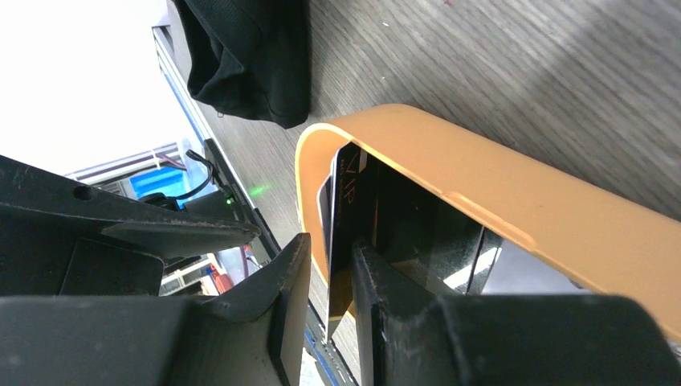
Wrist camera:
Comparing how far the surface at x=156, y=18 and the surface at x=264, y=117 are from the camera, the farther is the surface at x=156, y=18.
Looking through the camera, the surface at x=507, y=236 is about 79 millimeters away.
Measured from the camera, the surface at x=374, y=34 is 149 millimeters away.
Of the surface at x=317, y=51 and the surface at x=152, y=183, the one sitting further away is the surface at x=152, y=183.
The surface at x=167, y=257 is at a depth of 195 millimeters.
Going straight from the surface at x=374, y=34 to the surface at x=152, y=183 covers 714 millimeters.
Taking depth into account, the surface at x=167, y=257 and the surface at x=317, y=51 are 142 millimeters apart.
